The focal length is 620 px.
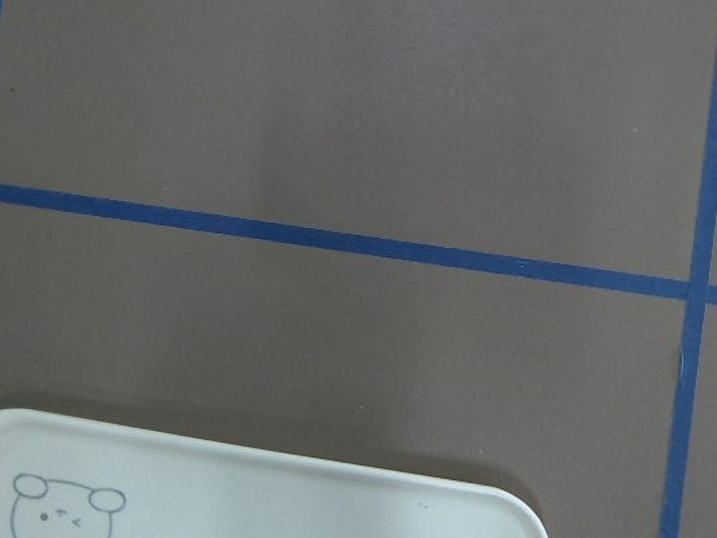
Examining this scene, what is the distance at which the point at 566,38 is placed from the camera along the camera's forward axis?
1.084ft

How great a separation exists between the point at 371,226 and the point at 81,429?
0.615ft

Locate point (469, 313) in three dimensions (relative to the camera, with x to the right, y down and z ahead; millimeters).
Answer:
(60, 24, 331)

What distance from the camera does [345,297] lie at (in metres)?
0.335

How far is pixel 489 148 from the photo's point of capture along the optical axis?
332mm

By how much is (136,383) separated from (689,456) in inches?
11.71

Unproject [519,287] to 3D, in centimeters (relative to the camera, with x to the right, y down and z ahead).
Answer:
(8.6, 1.0, 32.9)

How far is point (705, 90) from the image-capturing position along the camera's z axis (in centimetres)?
32.6

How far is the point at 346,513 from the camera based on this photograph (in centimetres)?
32.8

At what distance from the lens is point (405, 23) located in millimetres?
336

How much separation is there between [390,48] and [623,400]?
0.746 feet

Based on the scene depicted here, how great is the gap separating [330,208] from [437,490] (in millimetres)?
159

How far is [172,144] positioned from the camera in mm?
341

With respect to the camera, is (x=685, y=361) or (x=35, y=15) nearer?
(x=685, y=361)

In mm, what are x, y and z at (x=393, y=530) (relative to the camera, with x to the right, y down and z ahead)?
(18, 136, 327)

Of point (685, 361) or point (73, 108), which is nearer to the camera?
point (685, 361)

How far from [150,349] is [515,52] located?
0.255 m

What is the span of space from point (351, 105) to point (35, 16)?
0.603 ft

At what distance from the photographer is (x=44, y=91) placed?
13.62 inches

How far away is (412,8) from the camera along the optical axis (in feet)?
1.102
